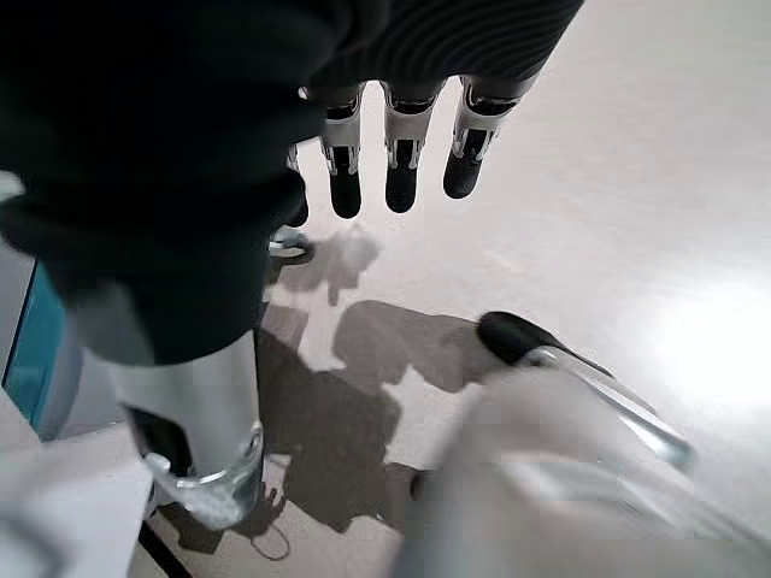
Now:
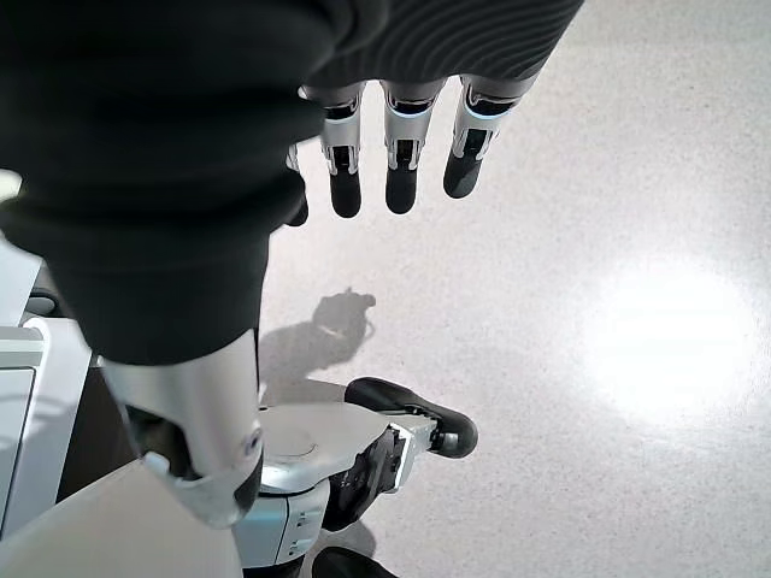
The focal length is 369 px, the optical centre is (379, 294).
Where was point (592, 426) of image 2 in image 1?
[737, 406]
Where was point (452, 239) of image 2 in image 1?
[633, 184]
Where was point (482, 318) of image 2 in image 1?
[645, 276]
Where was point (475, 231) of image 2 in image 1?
[664, 181]
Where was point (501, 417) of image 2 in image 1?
[640, 376]
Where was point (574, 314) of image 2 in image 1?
[755, 294]
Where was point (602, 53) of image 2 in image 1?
out of view
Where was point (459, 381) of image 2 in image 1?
[601, 332]
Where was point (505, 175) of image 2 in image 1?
[720, 123]
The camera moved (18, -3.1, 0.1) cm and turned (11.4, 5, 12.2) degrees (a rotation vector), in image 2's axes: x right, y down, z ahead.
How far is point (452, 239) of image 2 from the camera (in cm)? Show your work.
Match in image 1: (633, 184)
Lens distortion: small
Corrected for the turn = (633, 184) rotated by (-11.4, -5, -12.2) degrees = (559, 221)
Disparity in x = 559 − 452 = 107 px
Pixels from centre = 559 − 379 = 180 px
Depth = (focal length × move right − pixels from centre × move ahead) ÷ disparity = (369 × 18 − 180 × 0.1) ÷ 107 = (6642 − 18) ÷ 107 = 6624 ÷ 107 = 61.9 cm
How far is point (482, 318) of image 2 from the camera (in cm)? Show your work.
Match in image 1: (645, 276)
Lens distortion: small
Corrected for the turn = (645, 276) rotated by (-11.4, -5, -12.2) degrees = (596, 299)
Disparity in x = 596 − 482 = 114 px
Pixels from centre = 596 − 379 = 217 px
Depth = (focal length × move right − pixels from centre × move ahead) ÷ disparity = (369 × 18 − 217 × 0.1) ÷ 114 = (6642 − 21.7) ÷ 114 = 6620.3 ÷ 114 = 58.1 cm
